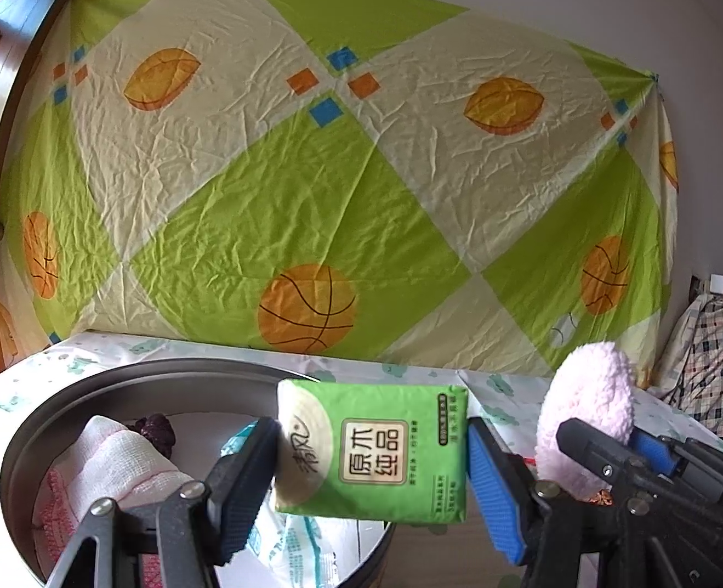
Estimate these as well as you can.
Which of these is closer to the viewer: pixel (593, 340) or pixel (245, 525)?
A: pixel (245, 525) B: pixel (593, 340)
A
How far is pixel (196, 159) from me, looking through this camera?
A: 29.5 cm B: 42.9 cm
B
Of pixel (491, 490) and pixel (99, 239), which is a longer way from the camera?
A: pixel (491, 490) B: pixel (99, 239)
B
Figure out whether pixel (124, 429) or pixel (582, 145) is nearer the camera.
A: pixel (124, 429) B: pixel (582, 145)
A
